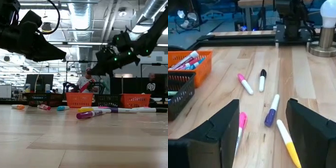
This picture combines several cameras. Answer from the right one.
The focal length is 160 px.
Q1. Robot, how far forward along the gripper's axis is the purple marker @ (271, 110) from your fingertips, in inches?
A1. 6.4

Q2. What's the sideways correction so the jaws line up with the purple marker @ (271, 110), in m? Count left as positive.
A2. -0.031

